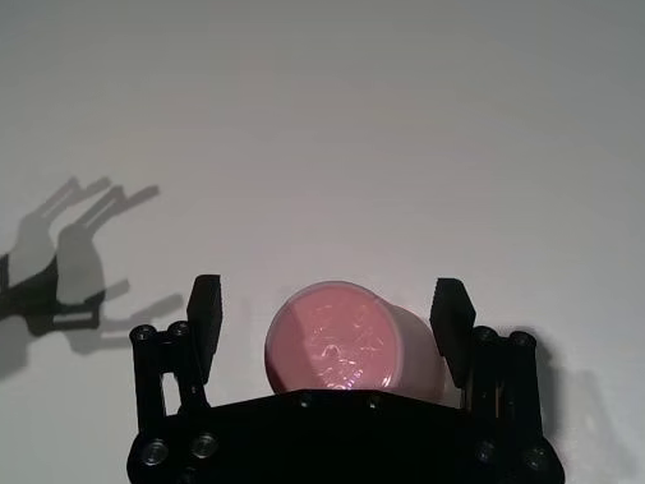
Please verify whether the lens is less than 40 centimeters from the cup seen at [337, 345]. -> Yes
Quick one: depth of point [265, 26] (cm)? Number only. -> 35.1
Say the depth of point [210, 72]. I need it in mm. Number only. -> 352
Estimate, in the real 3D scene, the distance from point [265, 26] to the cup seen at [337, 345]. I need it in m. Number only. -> 0.257
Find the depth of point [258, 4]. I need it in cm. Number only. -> 35.9
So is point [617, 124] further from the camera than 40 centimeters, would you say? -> No
